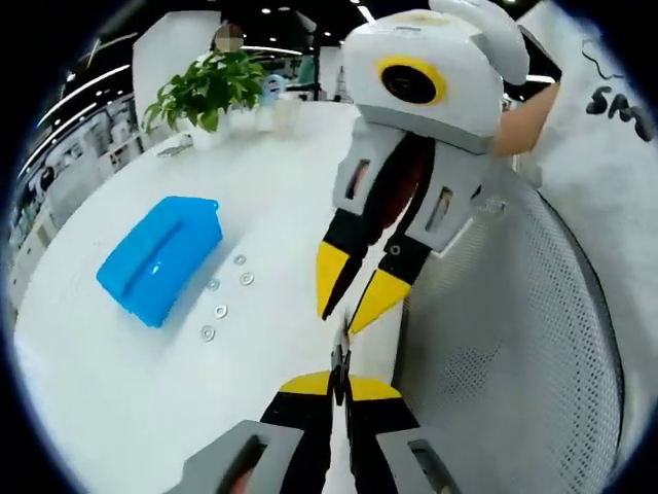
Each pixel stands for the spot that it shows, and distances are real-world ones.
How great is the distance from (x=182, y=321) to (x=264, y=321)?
97 millimetres

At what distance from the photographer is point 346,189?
0.401 feet

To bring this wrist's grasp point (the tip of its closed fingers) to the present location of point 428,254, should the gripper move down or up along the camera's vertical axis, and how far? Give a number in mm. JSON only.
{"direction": "up", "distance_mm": 65}

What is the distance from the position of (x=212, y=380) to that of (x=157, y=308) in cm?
9.7

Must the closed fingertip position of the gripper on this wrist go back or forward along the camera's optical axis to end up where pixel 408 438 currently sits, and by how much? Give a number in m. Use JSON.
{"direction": "back", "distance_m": 0.066}

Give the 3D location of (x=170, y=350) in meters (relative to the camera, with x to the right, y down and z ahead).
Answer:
(-0.174, 0.085, 0.157)

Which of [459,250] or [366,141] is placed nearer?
[366,141]

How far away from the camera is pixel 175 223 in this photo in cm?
26.3

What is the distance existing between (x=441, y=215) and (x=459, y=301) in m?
0.137

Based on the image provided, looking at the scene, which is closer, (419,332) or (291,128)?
(419,332)

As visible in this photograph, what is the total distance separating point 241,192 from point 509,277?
1.335ft

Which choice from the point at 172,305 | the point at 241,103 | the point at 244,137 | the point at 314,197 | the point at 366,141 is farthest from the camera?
the point at 244,137

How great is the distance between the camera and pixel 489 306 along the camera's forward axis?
16.3 centimetres

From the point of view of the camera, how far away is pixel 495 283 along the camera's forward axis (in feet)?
0.550

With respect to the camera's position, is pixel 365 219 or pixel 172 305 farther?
pixel 172 305

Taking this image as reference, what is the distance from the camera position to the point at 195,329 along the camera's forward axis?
17.8 centimetres

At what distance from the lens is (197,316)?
0.188 metres

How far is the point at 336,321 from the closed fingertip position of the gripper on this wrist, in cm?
9.0

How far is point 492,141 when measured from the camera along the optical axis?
0.241ft

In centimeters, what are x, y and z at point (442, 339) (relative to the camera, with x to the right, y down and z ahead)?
(10.3, 7.4, 19.4)

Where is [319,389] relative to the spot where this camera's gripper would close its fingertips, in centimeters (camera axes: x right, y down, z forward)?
(-1.3, -0.3, -3.0)

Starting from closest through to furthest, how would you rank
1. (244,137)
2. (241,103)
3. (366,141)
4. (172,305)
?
1. (366,141)
2. (172,305)
3. (241,103)
4. (244,137)

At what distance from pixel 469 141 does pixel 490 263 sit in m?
0.145

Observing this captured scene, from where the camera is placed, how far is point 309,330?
0.196 metres

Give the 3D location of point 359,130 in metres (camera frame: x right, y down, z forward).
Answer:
(0.011, -0.084, 0.115)

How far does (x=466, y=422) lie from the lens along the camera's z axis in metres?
0.122

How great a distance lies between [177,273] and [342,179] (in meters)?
0.202
